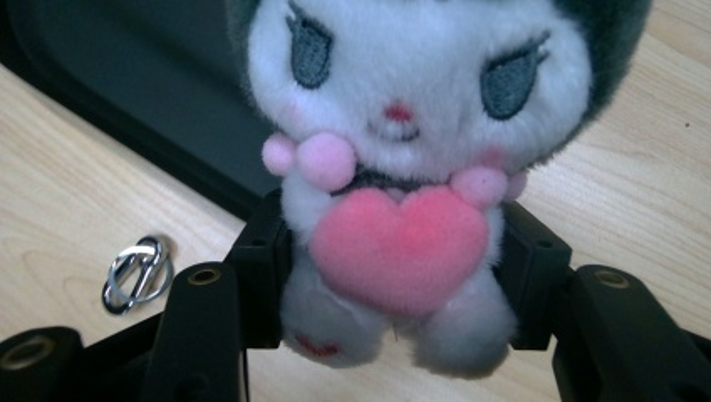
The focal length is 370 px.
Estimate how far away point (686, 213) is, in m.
0.184
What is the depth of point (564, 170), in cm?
18.9
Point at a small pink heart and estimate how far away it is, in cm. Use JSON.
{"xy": [396, 252], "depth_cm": 7.0}
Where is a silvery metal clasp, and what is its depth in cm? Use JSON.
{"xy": [145, 257], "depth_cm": 19.7}
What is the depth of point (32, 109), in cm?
21.2
